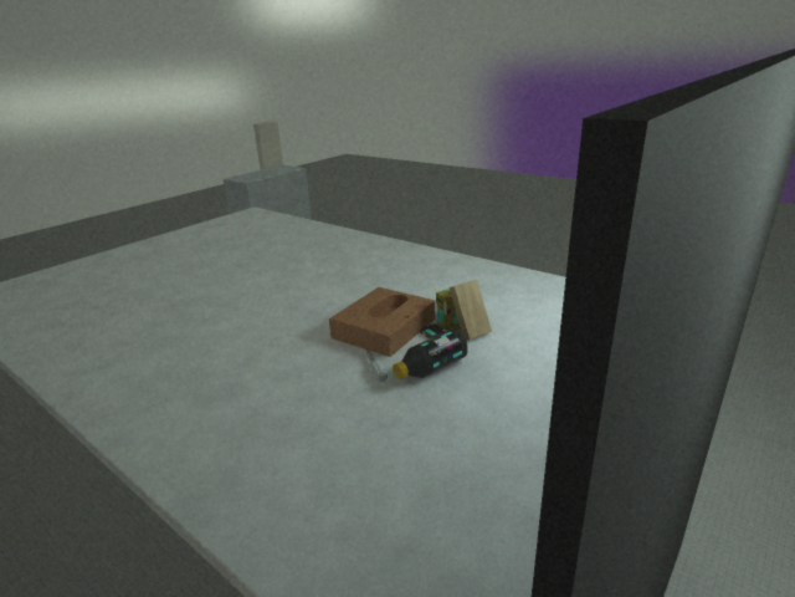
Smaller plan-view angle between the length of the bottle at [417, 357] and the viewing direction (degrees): 54
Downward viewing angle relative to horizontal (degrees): 26
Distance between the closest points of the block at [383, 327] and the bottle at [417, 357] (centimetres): 5.6
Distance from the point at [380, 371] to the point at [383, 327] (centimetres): 11.8
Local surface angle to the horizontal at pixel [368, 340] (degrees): 90
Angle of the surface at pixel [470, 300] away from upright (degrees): 28
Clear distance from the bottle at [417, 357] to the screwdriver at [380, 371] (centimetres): 1.5
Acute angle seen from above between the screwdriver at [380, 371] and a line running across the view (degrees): 71
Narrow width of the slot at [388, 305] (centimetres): 5.0
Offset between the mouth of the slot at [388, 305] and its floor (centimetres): 3.1
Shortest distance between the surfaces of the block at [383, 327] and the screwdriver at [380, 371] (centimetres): 1.5
